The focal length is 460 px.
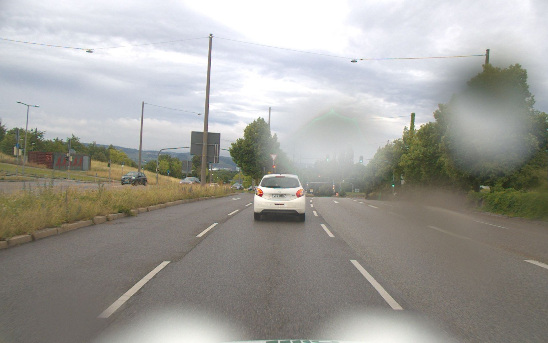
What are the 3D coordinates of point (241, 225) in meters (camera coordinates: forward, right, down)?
(12.95, -1.03, 1.51)

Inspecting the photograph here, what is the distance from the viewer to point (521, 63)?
31285mm

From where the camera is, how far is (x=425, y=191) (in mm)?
43418

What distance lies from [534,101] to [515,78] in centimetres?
190

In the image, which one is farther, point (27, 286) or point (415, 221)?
point (415, 221)

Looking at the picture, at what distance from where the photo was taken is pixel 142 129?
69.3 meters

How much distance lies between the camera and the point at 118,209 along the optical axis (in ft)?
49.0

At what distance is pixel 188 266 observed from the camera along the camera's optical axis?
7286 millimetres

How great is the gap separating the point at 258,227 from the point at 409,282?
768cm

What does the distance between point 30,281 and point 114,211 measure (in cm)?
876

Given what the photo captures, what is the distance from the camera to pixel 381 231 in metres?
12.1

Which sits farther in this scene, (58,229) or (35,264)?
(58,229)

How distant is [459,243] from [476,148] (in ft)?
74.4

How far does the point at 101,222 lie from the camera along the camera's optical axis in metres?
13.2

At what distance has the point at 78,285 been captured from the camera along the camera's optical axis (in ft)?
19.6

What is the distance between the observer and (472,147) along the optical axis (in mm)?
30957

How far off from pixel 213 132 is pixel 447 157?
1821 centimetres

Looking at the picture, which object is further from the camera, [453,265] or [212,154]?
[212,154]

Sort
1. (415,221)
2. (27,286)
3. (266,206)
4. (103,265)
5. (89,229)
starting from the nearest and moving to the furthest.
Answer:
1. (27,286)
2. (103,265)
3. (89,229)
4. (266,206)
5. (415,221)

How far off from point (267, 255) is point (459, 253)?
373 centimetres

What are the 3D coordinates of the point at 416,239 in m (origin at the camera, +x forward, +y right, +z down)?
(10.78, 3.23, 1.58)

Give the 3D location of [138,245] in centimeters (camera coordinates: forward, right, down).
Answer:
(916, -278, 146)

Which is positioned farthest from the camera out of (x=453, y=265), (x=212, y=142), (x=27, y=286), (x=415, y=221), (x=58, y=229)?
(x=212, y=142)
